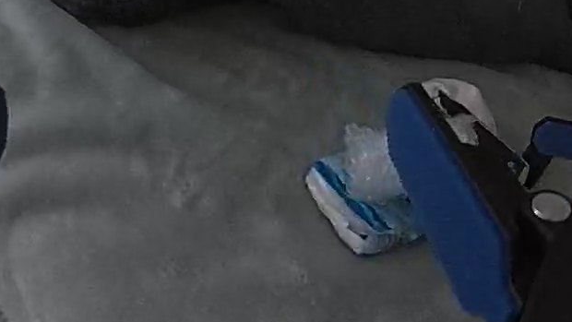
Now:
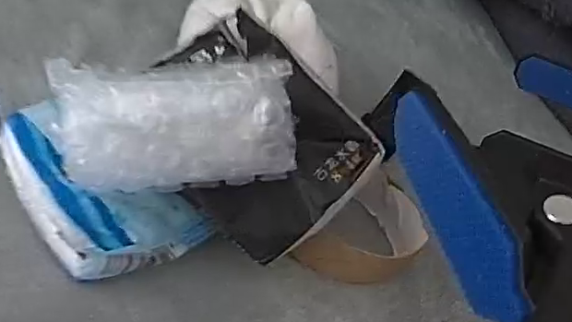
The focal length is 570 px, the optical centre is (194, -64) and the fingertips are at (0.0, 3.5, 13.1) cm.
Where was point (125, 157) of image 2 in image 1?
[393, 174]
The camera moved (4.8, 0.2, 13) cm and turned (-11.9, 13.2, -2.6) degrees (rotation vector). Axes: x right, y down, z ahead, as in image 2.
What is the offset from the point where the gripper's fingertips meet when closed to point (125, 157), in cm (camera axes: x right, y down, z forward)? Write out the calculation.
Same point in image 1: (393, 174)
Lens distortion: too large to triangulate
Estimated depth ≈ 13.8 cm
Right of the camera ≈ -1.8 cm
Down from the camera ≈ 5.7 cm
From the fingertips = (right, down, depth) − fingertips = (-1.8, 5.7, 13.8) − (0.0, 3.5, 13.1) = (-1.8, 2.2, 0.7) cm
Between the fingers? no
